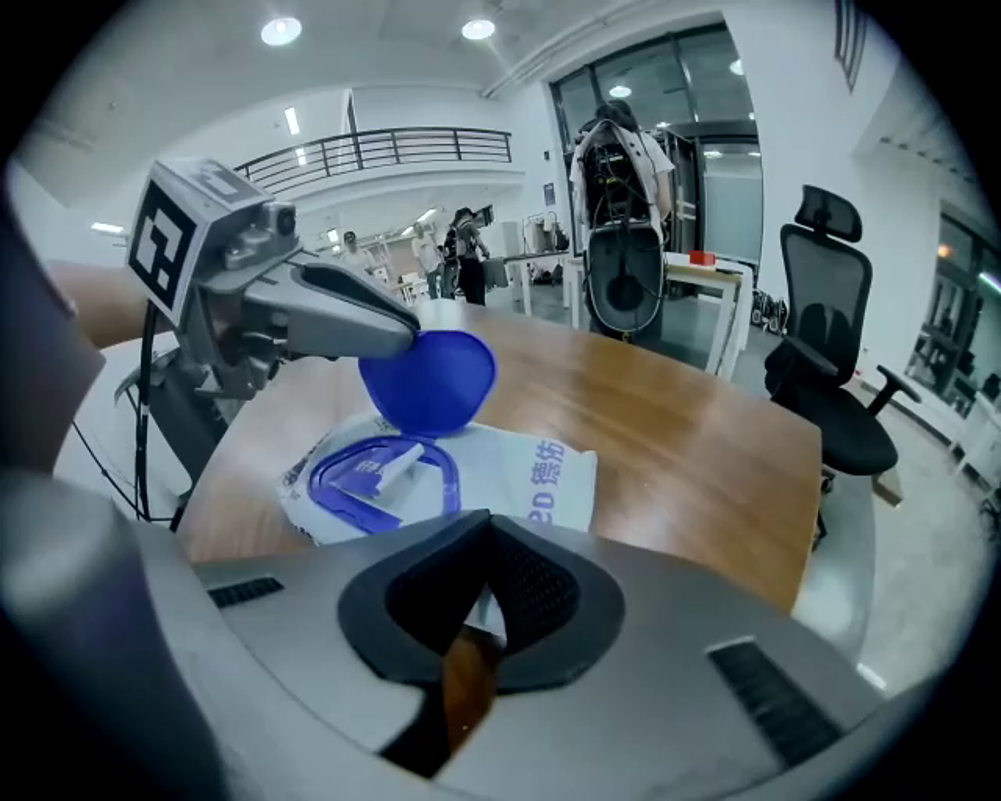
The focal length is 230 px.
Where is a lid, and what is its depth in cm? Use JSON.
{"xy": [429, 376], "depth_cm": 15.7}
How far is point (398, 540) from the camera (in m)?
0.070
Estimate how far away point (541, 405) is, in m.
0.220
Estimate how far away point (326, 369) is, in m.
0.422
